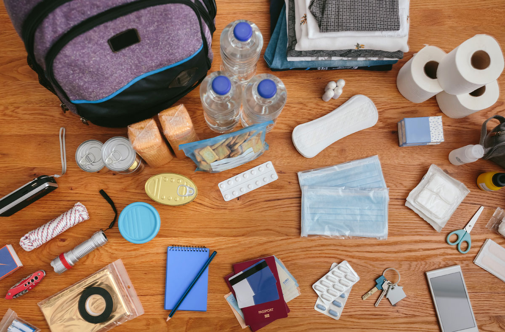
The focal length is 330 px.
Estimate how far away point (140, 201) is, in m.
0.660
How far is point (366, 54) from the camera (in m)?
0.671
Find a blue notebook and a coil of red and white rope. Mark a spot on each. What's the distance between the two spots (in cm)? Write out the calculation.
Blue notebook: pixel (184, 278), depth ≈ 64.2 cm
Coil of red and white rope: pixel (54, 227), depth ≈ 62.1 cm
Gap across the image ≈ 26.5 cm
Depth gap = 64.2 - 62.1 = 2.1 cm
Distance = sqrt(gap across the image^2 + depth gap^2) = sqrt(26.5^2 + 2.1^2) = 26.6 cm
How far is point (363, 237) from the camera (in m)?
0.680
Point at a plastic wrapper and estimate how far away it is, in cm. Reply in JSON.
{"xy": [228, 148], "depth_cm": 61.1}
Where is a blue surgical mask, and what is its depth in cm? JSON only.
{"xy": [346, 175], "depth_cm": 68.8}
